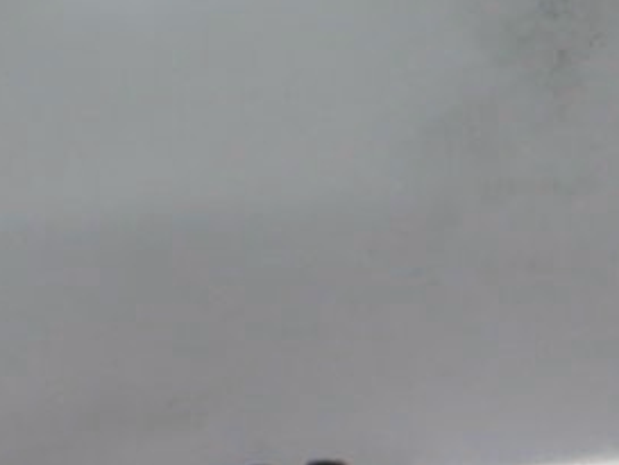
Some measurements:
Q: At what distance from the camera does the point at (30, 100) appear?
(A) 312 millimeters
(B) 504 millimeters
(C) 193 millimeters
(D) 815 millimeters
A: C
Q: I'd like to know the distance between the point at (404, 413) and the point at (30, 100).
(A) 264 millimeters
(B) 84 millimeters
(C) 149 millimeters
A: B
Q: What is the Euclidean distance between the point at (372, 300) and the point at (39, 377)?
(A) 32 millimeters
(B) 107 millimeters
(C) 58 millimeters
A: C
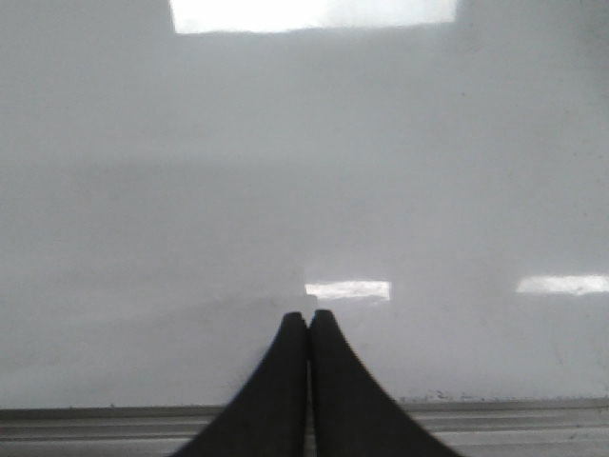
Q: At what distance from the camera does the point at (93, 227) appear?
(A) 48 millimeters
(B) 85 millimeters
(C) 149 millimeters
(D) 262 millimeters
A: C
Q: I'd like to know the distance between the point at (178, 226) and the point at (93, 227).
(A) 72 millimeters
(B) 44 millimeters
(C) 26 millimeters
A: C
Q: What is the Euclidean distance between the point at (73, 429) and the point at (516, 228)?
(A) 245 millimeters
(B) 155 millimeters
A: B
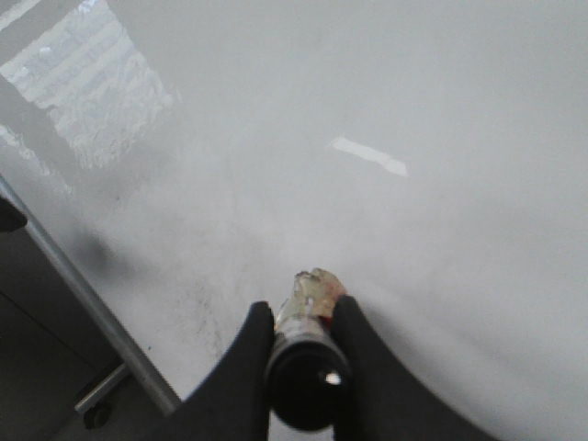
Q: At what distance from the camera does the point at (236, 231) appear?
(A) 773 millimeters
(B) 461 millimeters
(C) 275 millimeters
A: C
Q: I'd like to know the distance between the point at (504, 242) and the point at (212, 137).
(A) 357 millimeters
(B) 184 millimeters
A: B
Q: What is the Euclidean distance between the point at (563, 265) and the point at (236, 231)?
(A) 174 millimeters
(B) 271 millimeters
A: A
